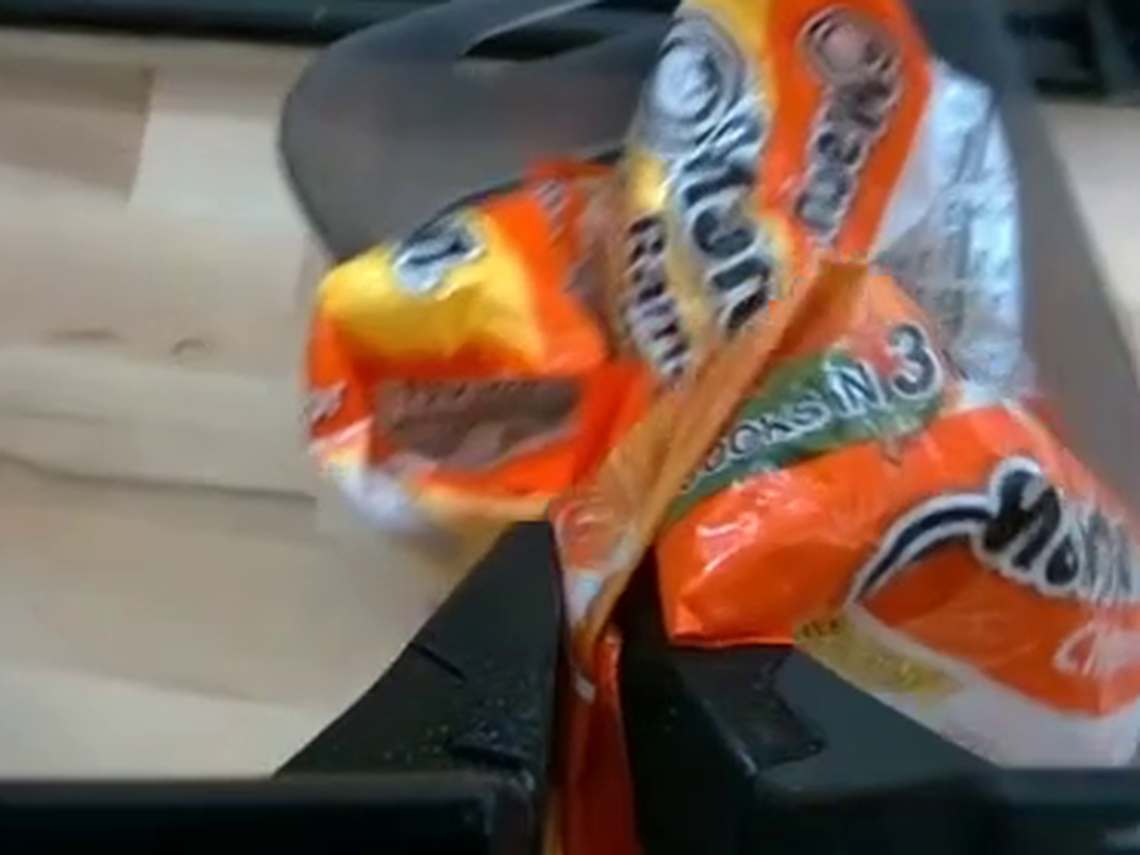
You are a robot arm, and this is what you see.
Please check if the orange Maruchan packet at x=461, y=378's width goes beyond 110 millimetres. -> no
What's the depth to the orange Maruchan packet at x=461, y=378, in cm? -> about 16 centimetres
